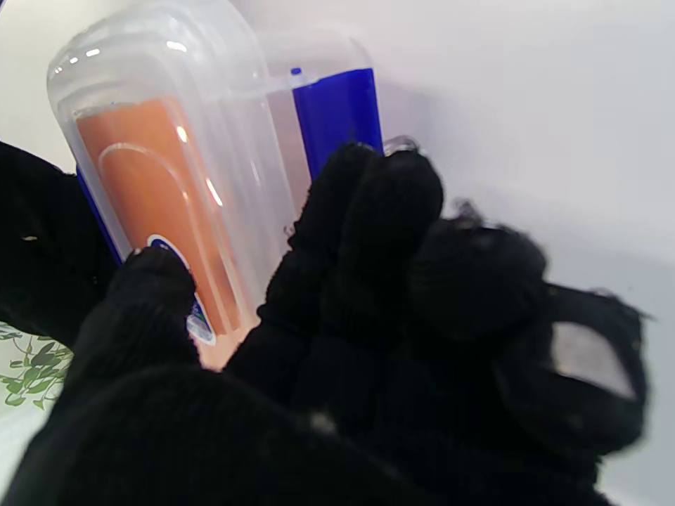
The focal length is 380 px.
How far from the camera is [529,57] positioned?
112mm

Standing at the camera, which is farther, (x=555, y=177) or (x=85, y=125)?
(x=85, y=125)

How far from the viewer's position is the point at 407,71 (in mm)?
137

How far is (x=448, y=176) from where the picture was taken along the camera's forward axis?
0.473 ft

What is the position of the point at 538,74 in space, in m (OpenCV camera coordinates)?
(0.059, -0.052, 0.113)

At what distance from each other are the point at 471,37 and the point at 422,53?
0.056 ft

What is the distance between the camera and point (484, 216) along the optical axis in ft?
0.464

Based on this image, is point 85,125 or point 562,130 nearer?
point 562,130

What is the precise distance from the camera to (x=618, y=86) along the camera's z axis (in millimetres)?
103

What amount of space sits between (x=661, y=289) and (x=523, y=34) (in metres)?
0.086

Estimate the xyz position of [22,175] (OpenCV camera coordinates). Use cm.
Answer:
(-15.3, -3.8, 17.9)

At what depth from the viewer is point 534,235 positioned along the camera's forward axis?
0.438 ft

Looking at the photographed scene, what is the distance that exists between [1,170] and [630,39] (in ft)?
0.795

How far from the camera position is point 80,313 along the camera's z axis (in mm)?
187

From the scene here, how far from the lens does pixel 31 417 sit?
610 millimetres

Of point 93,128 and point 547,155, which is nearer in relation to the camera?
point 547,155
